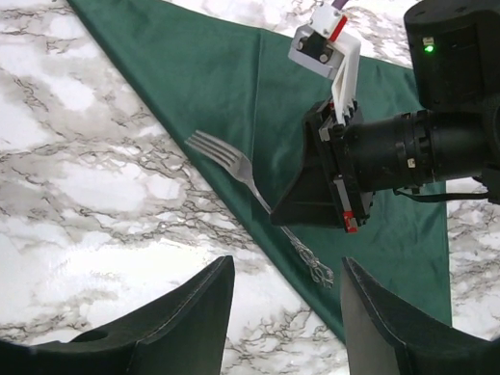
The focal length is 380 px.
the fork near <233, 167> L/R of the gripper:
left
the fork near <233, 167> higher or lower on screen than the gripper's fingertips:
higher
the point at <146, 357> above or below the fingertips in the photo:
below
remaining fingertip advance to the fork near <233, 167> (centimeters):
20.5
